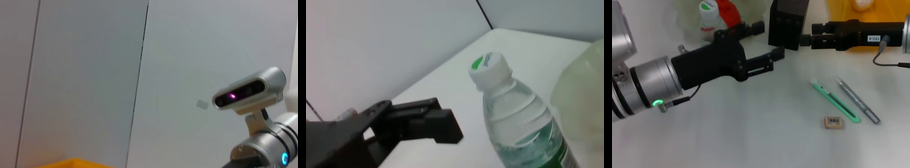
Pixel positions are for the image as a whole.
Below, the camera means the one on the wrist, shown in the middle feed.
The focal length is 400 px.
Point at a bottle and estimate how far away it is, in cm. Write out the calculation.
Location: (522, 131)
Edge pixels: (491, 143), (550, 111)
Apparent size = √((550 − 491)² + (143 − 111)²) = 67 px
Actual size ≈ 5.8 cm
Distance from the camera = focal length × actual size ÷ apparent size = 400 × 5.8 ÷ 67 = 34.6 cm
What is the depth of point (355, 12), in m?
0.806
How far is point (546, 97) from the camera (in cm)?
58.4
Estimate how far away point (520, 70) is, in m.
0.696
